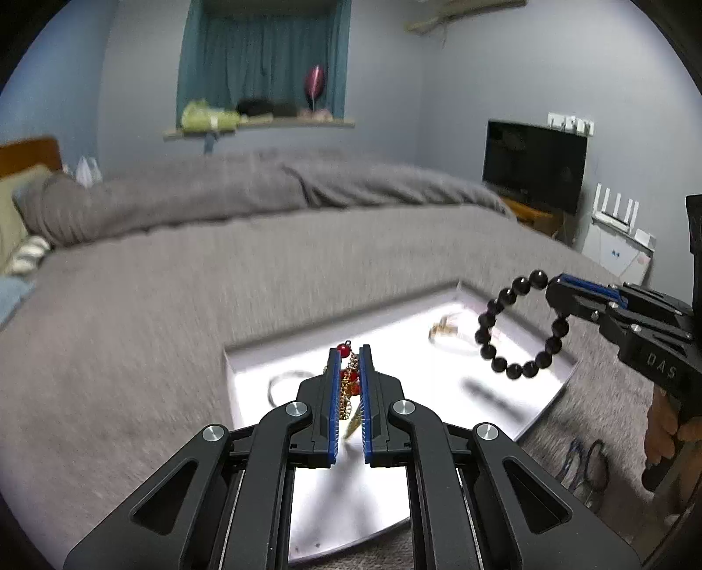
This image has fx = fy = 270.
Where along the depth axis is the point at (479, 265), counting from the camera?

approx. 1.5 feet

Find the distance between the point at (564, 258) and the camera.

approx. 1.7 feet

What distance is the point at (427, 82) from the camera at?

approx. 6.4 feet

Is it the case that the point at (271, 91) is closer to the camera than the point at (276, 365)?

nope

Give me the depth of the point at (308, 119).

approx. 6.4 feet

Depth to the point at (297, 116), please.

approx. 7.0 feet

